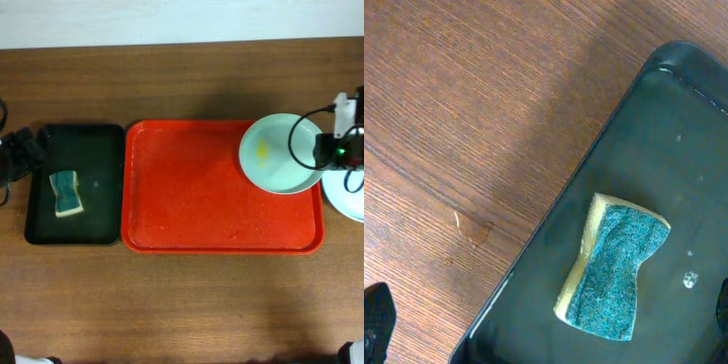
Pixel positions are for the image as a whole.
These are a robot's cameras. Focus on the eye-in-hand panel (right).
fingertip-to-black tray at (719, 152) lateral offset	Right 12.5 cm
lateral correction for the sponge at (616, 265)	Right
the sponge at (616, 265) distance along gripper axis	10.2 cm
